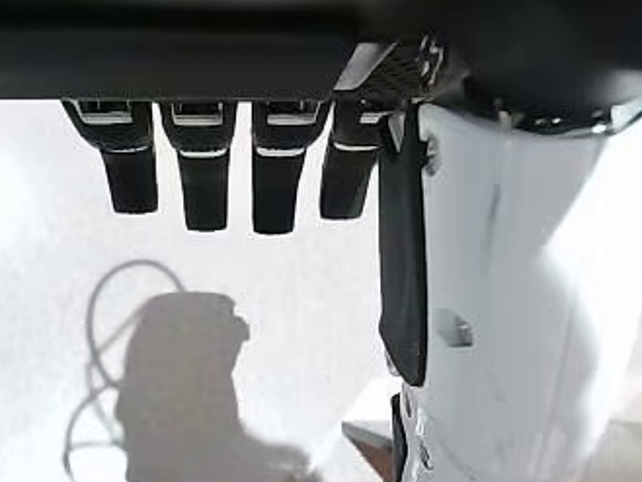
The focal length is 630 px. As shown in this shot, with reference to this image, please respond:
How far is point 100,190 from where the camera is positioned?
565 mm

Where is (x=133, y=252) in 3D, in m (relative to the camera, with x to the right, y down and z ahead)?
(-0.170, 0.011, 0.556)

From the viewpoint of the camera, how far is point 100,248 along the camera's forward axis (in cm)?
54.9

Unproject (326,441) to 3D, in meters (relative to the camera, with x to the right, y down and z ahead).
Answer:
(0.004, 0.176, 0.550)

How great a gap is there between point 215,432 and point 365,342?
0.159m

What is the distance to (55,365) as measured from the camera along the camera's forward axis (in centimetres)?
50.9

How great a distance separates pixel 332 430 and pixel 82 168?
12.93 inches

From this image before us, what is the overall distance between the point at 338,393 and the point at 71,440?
0.233 metres

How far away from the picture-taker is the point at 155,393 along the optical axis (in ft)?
1.720

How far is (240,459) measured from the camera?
0.527 metres

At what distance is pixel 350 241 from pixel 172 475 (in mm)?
269

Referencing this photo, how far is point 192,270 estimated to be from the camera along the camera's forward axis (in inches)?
22.28

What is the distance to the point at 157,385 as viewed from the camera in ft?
1.727

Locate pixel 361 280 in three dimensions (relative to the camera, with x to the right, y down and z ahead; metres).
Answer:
(0.038, 0.037, 0.606)

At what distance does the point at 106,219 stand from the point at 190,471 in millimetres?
234

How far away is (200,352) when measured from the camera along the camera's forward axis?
54.4 centimetres

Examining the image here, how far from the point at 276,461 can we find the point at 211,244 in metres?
0.201

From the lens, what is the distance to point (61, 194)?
554 millimetres
